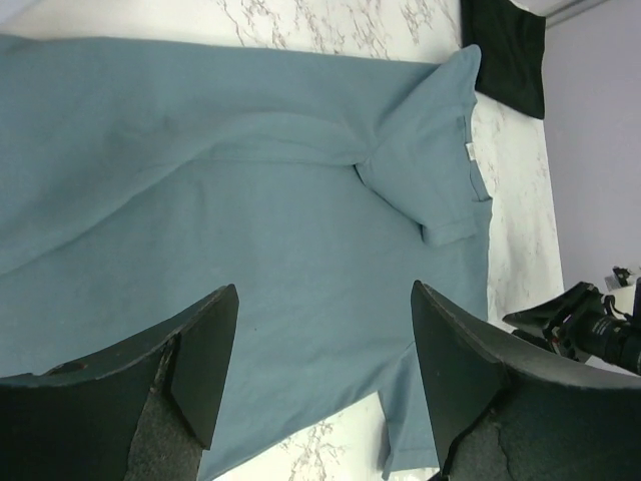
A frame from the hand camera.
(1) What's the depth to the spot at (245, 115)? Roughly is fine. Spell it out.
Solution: Three hundred sixty-five millimetres
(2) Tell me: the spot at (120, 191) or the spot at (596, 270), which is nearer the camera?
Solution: The spot at (120, 191)
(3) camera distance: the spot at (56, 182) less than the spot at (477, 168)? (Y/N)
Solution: Y
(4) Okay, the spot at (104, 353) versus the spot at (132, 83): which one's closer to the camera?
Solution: The spot at (104, 353)
